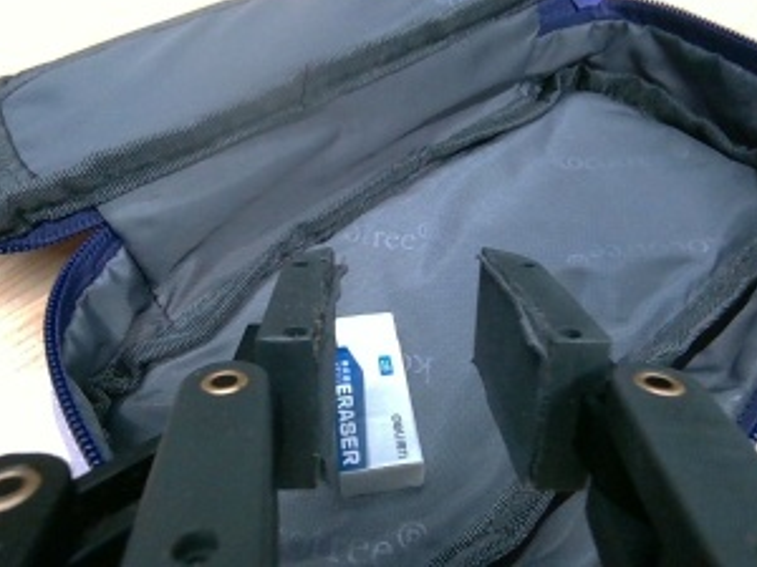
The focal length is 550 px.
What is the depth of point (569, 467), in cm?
7.8
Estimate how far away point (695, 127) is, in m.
0.19
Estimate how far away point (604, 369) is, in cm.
7.4
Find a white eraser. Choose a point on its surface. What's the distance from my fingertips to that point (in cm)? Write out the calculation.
Where the fingertips would meet: at (400, 301), depth ≈ 11.4 cm
White eraser: at (377, 404), depth ≈ 12.7 cm
Ahead = object depth - fingertip depth = 12.7 - 11.4 = 1.3 cm
Right of the fingertips ≈ -0.4 cm
Down from the fingertips ≈ 2.5 cm
Straight-line distance = √(ahead² + right² + down²) = √(1.3² + (-0.4)² + 2.5²) = 2.8 cm
